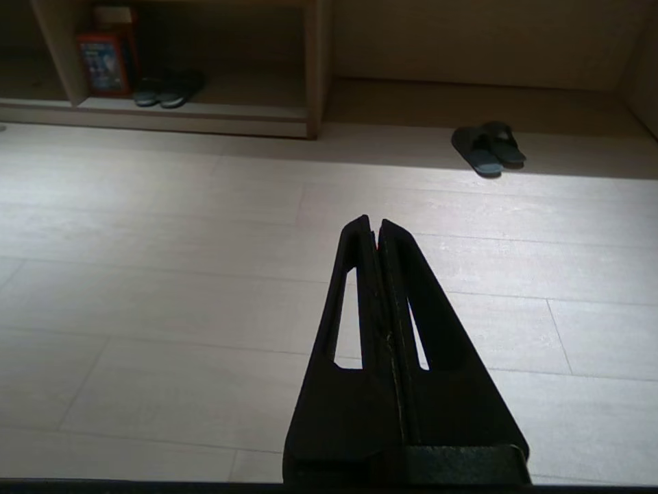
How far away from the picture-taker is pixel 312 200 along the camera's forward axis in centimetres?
124.9

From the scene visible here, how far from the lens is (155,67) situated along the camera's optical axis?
1.753 m

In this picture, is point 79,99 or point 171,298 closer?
point 171,298

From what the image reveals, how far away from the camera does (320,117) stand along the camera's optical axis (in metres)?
1.474

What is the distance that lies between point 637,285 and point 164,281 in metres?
1.098

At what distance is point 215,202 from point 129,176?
30.6cm

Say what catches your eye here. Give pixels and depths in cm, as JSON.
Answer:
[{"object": "shoe shelf", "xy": [195, 120], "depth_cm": 148.7}]

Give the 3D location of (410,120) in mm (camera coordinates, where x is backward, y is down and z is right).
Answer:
(-1590, -458, 294)

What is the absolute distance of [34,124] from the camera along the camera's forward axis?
155.3 centimetres

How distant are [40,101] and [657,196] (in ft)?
6.558

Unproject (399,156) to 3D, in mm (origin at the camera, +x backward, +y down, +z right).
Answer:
(-1420, -294, 226)

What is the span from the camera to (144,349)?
2.886 feet

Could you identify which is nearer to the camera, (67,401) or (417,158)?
(67,401)

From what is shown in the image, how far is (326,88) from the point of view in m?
1.631

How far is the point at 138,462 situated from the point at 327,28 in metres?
1.404

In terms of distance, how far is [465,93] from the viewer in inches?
69.04

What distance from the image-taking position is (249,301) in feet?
3.187

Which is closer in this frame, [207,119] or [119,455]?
[119,455]
